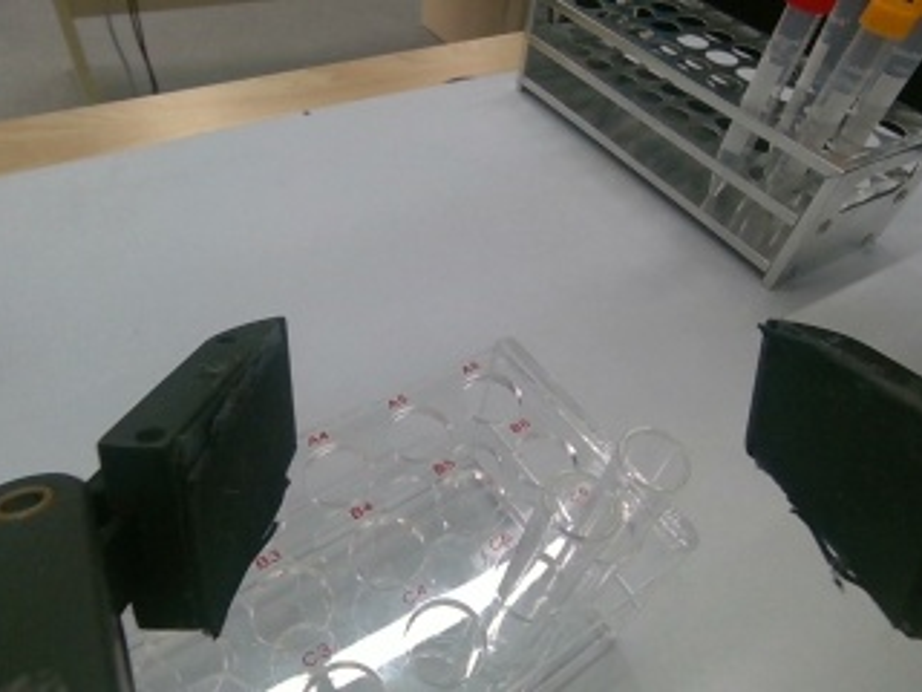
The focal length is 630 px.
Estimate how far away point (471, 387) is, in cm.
18.1
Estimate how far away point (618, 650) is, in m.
0.20
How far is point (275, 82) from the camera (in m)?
0.48
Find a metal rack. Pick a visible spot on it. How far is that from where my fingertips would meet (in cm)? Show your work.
Where the fingertips would meet: at (513, 357), depth ~ 11.2 cm
Metal rack: at (638, 67), depth ~ 39.2 cm
Forward = object depth - fingertip depth = 39.2 - 11.2 = 28.0 cm
Right of the fingertips ~ 10.4 cm
Down from the fingertips ~ -17.7 cm
Total distance = sqrt(forward**2 + right**2 + down**2) = sqrt(28.0**2 + 10.4**2 + (-17.7)**2) = 34.7 cm
